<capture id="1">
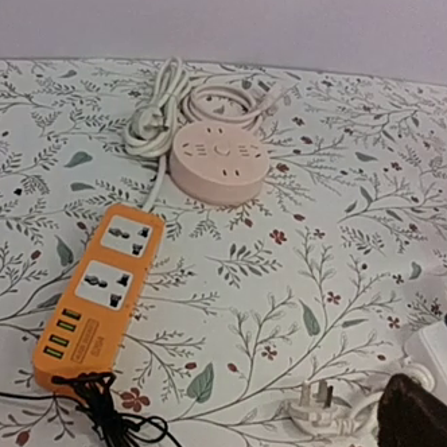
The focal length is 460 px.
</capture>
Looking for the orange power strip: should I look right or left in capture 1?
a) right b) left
b)
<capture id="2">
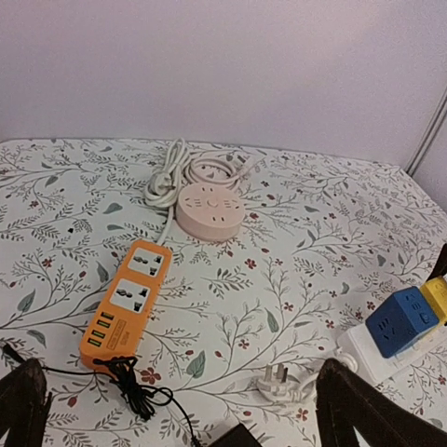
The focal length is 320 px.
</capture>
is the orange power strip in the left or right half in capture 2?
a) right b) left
b)
